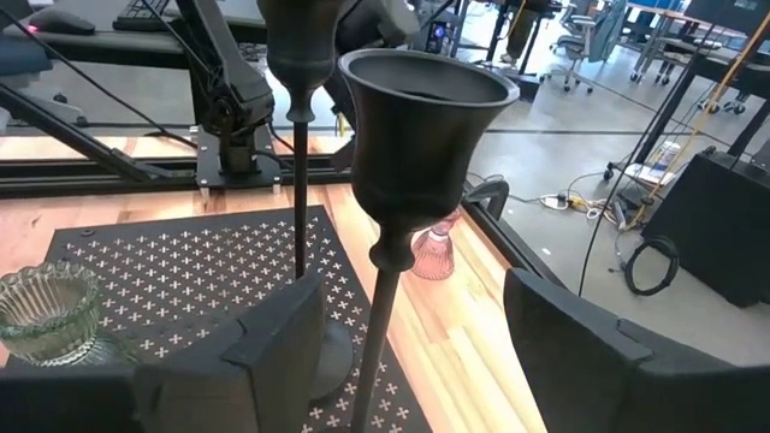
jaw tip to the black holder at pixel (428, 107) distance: 5.3 cm
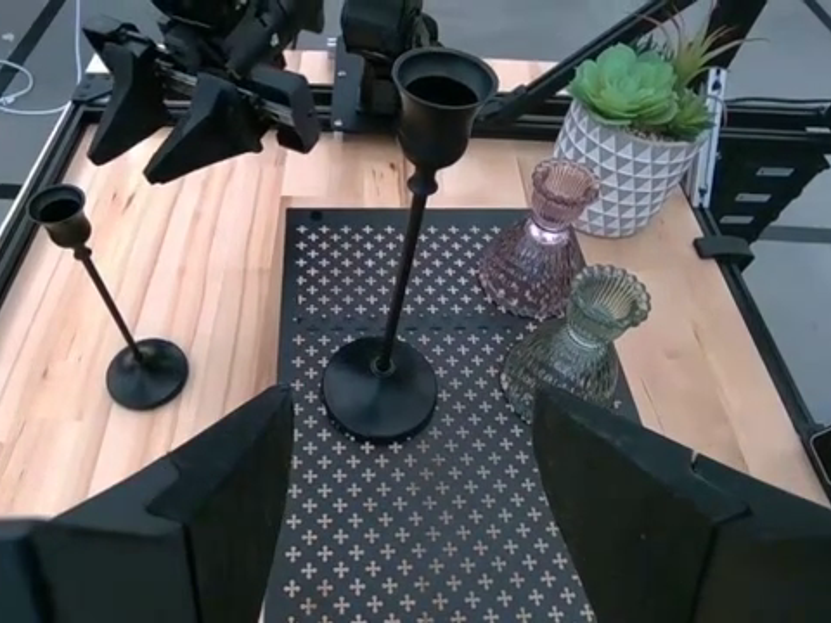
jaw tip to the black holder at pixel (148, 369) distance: 42.1 cm
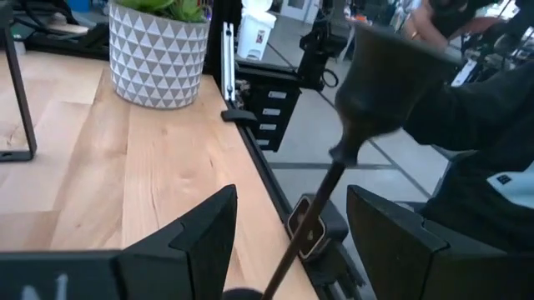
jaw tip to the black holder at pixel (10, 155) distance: 29.5 cm
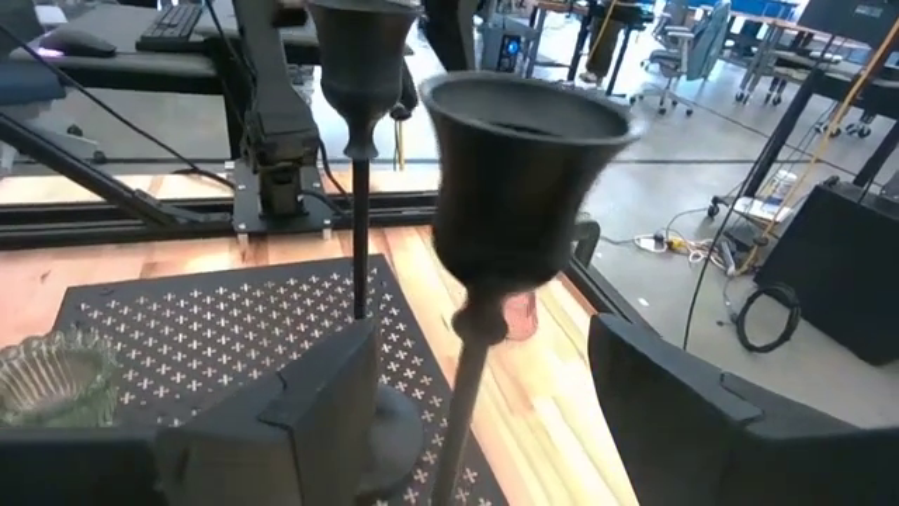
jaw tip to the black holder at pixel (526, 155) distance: 5.1 cm
